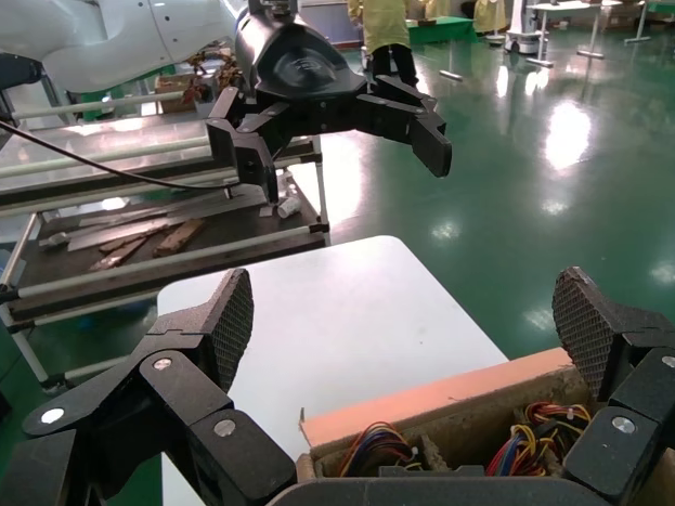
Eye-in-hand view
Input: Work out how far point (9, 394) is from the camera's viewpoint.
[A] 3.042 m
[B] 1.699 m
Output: [B]
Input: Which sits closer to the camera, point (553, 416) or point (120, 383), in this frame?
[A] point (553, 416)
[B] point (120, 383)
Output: [B]
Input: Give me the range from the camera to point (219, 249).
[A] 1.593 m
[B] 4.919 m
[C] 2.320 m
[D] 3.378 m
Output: [A]
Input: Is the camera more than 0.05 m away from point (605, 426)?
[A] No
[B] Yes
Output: [B]
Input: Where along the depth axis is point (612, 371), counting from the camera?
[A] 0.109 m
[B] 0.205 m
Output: [A]
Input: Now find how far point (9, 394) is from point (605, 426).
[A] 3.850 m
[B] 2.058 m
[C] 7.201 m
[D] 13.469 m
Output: [B]
